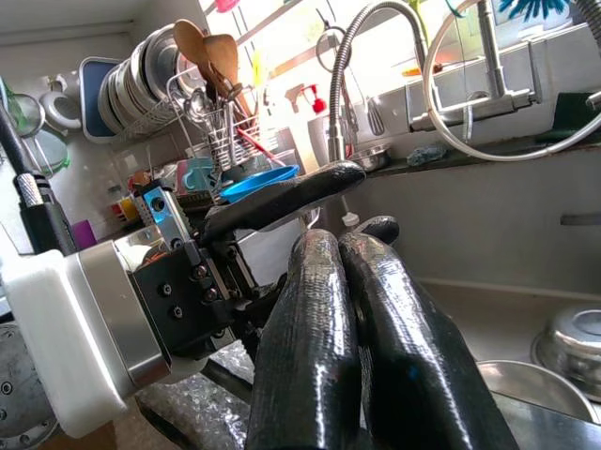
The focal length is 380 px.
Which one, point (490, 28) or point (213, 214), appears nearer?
point (213, 214)

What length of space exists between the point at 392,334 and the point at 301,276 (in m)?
0.020

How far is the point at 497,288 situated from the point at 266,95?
619 millimetres

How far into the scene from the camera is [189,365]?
0.165 meters

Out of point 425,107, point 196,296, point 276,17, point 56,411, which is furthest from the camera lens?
point 276,17

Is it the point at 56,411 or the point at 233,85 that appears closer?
the point at 56,411

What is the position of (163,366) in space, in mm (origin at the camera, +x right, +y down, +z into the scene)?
(-48, 53, 132)

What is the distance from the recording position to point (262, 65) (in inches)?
32.86

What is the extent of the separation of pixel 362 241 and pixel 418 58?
1.884 feet

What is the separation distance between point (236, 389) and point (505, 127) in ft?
1.723

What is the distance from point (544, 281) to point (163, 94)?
82.0 cm

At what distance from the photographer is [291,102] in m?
0.805

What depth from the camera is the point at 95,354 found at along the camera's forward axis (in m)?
0.113

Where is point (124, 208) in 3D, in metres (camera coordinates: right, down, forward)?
(-0.512, -0.025, 1.091)

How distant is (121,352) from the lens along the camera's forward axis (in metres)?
0.120

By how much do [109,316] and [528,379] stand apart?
0.450 m

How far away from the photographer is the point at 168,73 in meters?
0.829

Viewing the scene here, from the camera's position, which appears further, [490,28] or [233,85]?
[233,85]

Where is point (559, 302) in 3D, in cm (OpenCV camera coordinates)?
(37.2, 12.3, 53.0)

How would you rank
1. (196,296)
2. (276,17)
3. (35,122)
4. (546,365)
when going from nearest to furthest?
1. (196,296)
2. (546,365)
3. (276,17)
4. (35,122)

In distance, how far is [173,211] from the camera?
0.549 ft

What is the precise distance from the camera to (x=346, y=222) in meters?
0.711

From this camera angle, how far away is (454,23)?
1.724 ft
